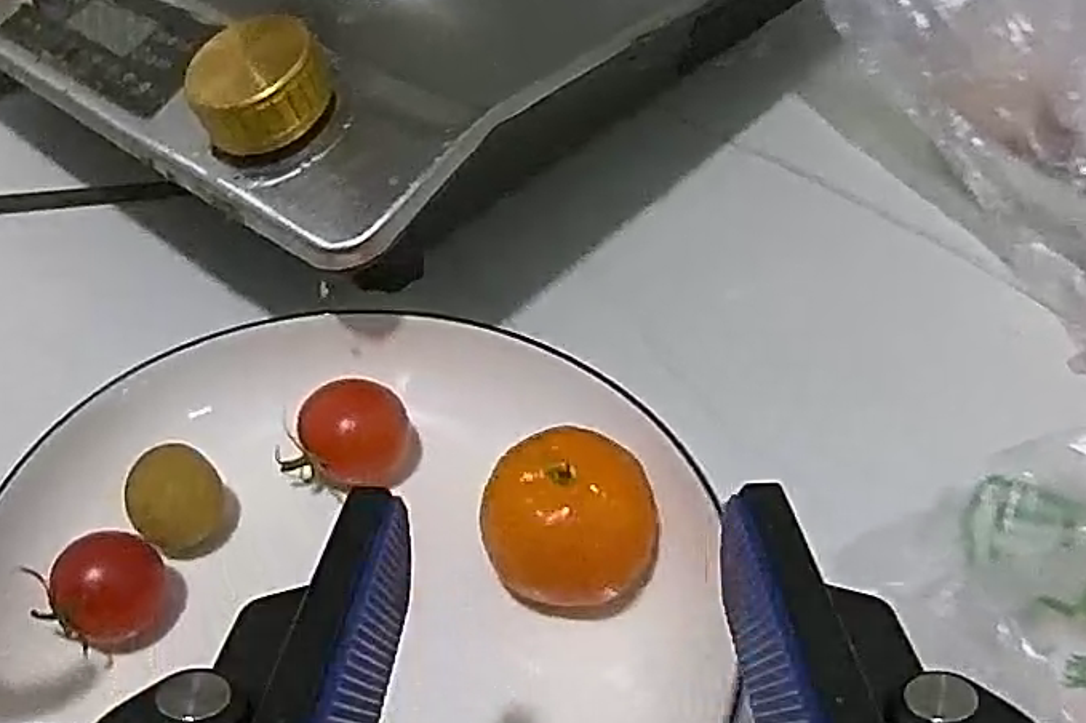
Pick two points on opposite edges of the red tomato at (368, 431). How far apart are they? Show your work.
Actual span: about 2.8 cm
Edges: (308, 462), (406, 413)
Span in pixels = sqrt((406 - 308)^2 + (462 - 413)^2) = 110 px
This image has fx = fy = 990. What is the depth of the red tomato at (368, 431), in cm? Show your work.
Depth = focal length * actual span / span in pixels = 990 * 2.8 / 110 = 25.2 cm
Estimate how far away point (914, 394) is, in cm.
29.0
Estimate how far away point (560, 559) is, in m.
0.206
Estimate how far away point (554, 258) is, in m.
0.341
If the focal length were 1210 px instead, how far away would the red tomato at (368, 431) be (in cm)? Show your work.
Depth = focal length * actual span / span in pixels = 1210 * 2.8 / 110 = 30.8 cm
